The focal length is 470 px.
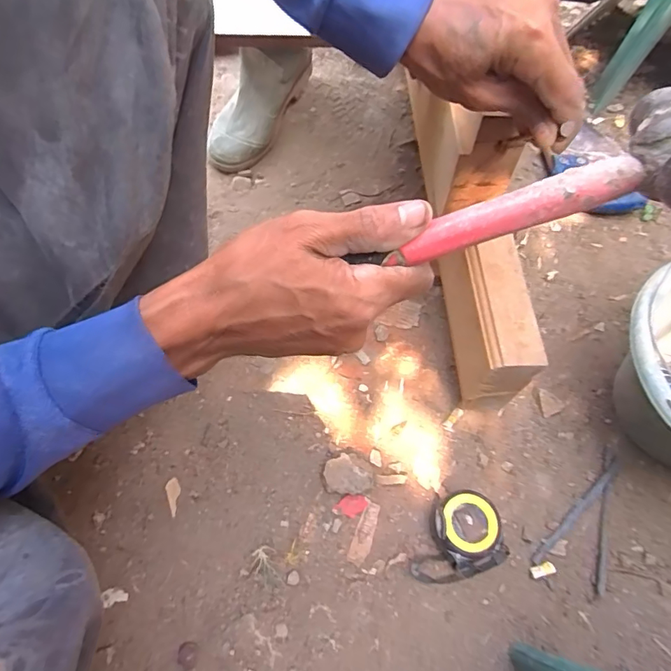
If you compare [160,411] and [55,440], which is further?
[160,411]

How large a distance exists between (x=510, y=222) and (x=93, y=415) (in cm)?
23.8

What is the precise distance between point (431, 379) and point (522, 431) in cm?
12.5

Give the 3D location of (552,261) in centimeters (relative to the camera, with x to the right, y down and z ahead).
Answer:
(31.8, -10.8, 68.0)

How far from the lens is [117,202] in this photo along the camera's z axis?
0.996 feet

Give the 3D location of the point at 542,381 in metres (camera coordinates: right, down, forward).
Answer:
(0.266, 0.059, 0.598)

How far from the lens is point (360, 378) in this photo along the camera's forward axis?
602 millimetres

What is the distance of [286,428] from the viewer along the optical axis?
57.4cm

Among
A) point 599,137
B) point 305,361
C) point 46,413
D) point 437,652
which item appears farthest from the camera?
point 599,137

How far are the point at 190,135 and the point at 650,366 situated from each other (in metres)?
0.457

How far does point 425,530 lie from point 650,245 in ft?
1.743

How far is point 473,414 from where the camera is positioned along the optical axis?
585 mm

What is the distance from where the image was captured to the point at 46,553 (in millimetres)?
267

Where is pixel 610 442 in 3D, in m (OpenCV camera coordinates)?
(0.330, 0.128, 0.558)

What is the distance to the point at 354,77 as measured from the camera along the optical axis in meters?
0.880

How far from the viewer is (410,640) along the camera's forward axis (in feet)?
1.543

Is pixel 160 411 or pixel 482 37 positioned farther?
pixel 160 411

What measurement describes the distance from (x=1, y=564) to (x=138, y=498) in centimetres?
28.3

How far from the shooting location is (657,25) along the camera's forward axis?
27.28 inches

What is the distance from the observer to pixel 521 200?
0.221 metres

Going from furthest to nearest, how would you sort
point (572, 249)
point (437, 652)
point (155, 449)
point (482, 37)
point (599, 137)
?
point (599, 137)
point (572, 249)
point (155, 449)
point (437, 652)
point (482, 37)

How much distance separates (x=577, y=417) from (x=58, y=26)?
0.611 metres
